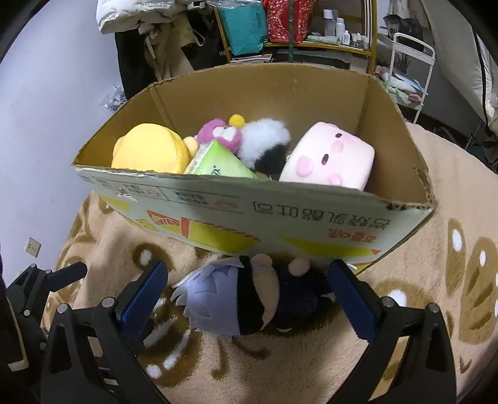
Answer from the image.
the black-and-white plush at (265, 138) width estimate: 4.6 centimeters
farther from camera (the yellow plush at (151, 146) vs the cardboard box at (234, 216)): The yellow plush
